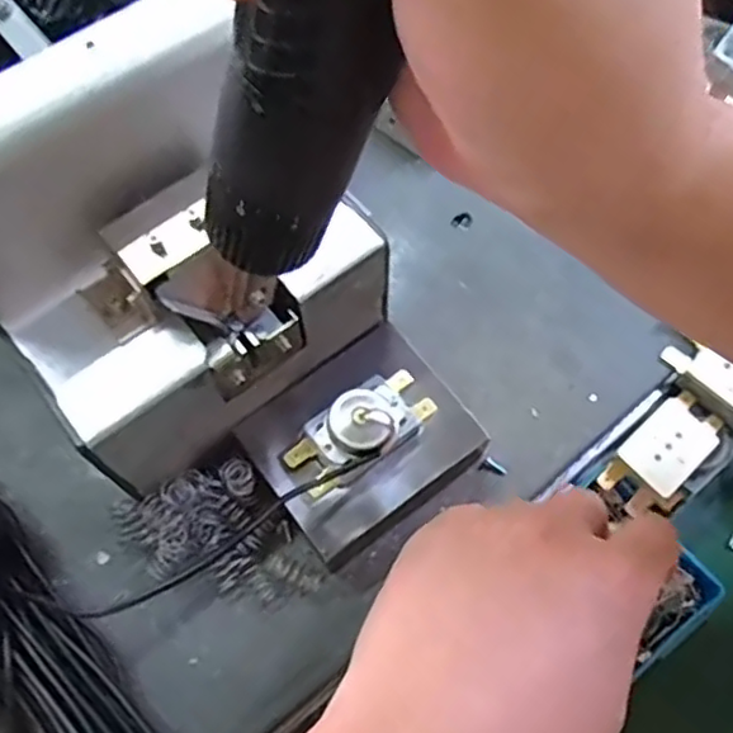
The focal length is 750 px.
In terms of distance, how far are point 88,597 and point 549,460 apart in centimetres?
19.6

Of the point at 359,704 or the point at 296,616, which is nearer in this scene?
the point at 359,704

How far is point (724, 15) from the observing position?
15.81 inches

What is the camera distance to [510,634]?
0.675ft

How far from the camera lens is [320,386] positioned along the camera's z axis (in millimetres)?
308

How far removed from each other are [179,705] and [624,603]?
16.9cm

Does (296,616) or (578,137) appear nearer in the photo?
(578,137)

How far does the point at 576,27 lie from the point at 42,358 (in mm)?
204

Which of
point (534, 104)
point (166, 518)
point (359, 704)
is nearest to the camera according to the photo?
point (534, 104)

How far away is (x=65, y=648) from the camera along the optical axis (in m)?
0.27

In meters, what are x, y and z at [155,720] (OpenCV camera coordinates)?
(-0.078, 0.131, 0.278)

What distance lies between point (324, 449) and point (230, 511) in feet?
0.16

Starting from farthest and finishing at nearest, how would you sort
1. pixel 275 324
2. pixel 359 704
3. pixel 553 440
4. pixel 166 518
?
pixel 553 440 → pixel 166 518 → pixel 275 324 → pixel 359 704

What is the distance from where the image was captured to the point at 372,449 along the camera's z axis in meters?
0.28

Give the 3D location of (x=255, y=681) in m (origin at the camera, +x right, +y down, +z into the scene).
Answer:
(-0.042, 0.119, 0.285)

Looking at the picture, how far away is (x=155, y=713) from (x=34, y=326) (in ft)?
0.49

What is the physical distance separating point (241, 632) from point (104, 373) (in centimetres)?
11.5

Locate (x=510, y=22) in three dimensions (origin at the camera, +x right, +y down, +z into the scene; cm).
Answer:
(2.1, -5.1, 11.0)

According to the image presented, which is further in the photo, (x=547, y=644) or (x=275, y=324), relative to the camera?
(x=275, y=324)

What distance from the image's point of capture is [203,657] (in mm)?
289

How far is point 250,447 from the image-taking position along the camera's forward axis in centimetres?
29.7

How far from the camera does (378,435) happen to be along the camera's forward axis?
0.28 m

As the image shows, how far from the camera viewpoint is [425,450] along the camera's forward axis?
29.5cm
